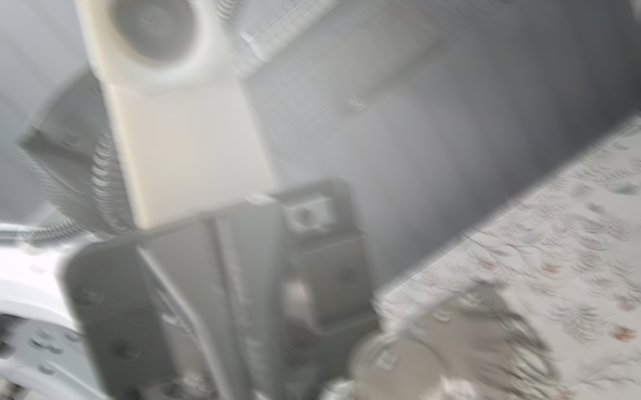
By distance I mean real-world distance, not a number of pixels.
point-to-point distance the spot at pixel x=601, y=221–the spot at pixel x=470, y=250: 177 mm
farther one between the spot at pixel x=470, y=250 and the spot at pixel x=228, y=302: the spot at pixel x=470, y=250
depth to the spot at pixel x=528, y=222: 648 mm
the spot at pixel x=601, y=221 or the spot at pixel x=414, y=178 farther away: the spot at pixel x=414, y=178
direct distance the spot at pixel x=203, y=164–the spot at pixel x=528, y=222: 581 mm
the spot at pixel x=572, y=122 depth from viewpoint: 748 mm
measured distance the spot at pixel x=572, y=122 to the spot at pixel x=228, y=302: 766 mm
